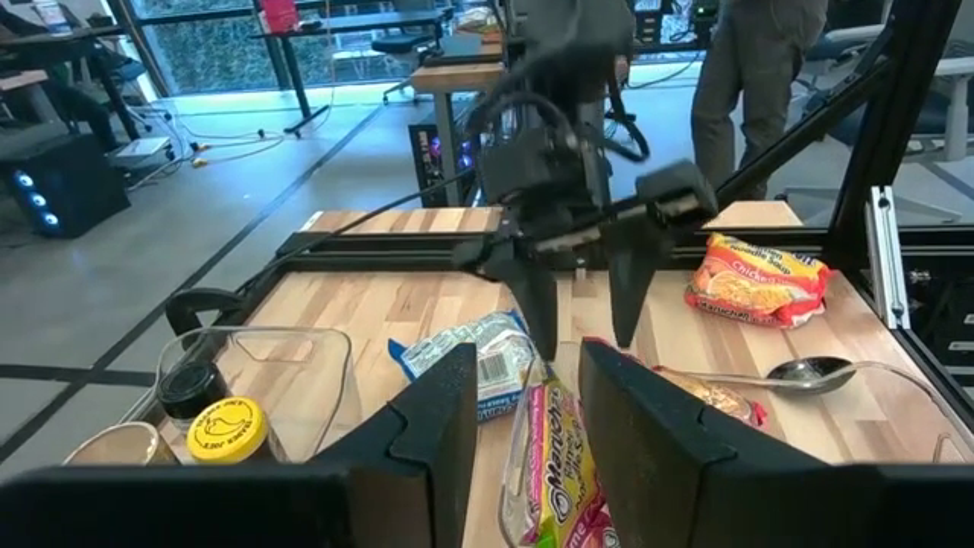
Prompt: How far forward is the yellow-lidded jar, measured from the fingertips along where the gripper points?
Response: about 16.4 cm

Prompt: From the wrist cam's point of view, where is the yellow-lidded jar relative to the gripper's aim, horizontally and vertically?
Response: left 17.7 cm, down 15.0 cm

